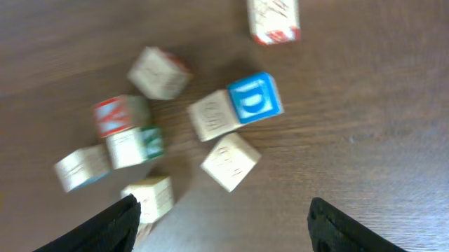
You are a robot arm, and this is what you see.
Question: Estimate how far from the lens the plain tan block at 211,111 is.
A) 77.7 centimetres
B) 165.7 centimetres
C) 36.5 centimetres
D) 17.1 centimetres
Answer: D) 17.1 centimetres

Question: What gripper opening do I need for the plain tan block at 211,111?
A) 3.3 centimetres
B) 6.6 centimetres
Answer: A) 3.3 centimetres

